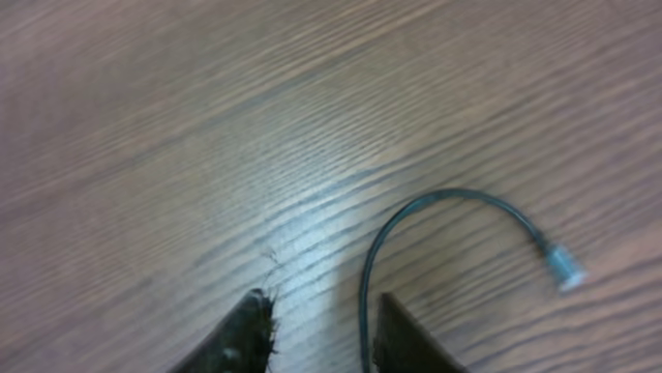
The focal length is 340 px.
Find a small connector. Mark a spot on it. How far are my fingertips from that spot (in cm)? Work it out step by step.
Where the fingertips would meet: at (327, 308), depth ≈ 9.5 cm
Small connector: at (566, 268), depth ≈ 21.2 cm
Forward = object depth - fingertip depth = 21.2 - 9.5 = 11.7 cm
Right of the fingertips ≈ 15.2 cm
Down from the fingertips ≈ 1.9 cm
Total distance = √(forward² + right² + down²) = √(11.7² + 15.2² + 1.9²) = 19.3 cm
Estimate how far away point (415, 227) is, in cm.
22.4
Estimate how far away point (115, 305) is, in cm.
23.3
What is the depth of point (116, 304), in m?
0.233
